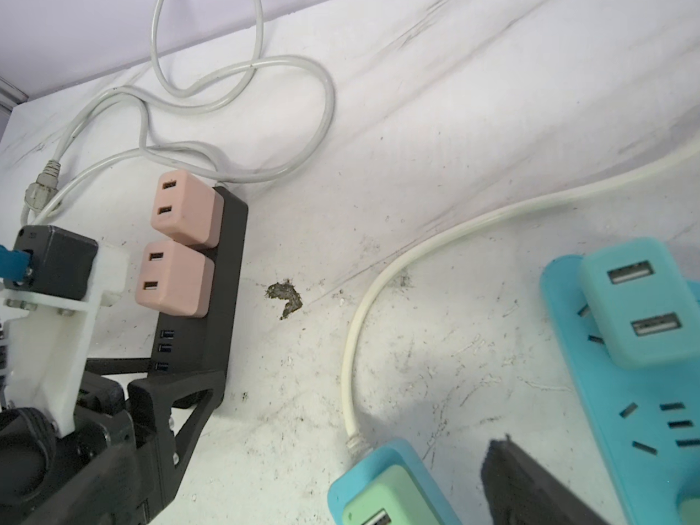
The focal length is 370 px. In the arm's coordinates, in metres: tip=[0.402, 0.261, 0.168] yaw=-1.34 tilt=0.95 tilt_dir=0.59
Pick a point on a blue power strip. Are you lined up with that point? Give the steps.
Blue power strip: pixel (391, 454)
Spot straight below the gripper: (414, 436)
Error right in the picture ≈ -0.007 m
Error up in the picture ≈ -0.007 m
Picture right, in the arm's axes = (cos(yaw), sin(yaw)) = (cos(-1.34), sin(-1.34)) = (0.229, -0.973)
Picture up, in the arm's axes = (-sin(yaw), cos(yaw)) = (0.973, 0.229)
Move = error right * picture right + error up * picture up = -0.007 * (0.229, -0.973) + (-0.007) * (0.973, 0.229) = (-0.008, 0.005) m
Goal = tip + move = (0.402, 0.261) + (-0.008, 0.005) = (0.394, 0.266) m
Length of the move = sqrt((-0.008)^2 + 0.005^2) = 0.009 m
Lined up (within 0.02 m)? 0.009 < 0.02, so yes
